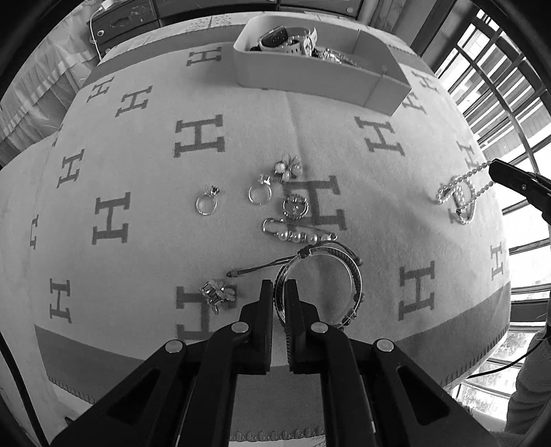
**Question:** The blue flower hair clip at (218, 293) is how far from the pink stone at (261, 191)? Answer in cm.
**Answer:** Just about 8.0 centimeters.

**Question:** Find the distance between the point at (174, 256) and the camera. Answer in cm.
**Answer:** The point at (174, 256) sits about 14.2 centimeters away.

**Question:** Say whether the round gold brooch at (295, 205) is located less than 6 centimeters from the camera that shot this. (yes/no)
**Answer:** No

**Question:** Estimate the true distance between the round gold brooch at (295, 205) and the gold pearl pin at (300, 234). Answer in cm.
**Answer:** Just about 2.1 centimeters.

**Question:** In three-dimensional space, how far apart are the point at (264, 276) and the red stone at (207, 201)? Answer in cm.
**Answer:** Best guess: 6.9 centimeters.

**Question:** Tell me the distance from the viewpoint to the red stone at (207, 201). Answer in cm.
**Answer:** Roughly 15.1 centimeters.

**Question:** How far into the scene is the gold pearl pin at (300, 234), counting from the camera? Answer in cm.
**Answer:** Estimated at 14.7 centimeters.

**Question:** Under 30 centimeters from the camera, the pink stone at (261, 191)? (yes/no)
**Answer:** Yes

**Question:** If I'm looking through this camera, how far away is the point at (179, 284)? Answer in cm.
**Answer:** The point at (179, 284) sits about 13.8 centimeters away.

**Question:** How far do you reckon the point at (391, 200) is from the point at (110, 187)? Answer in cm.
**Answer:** Looks like 25.3 centimeters.

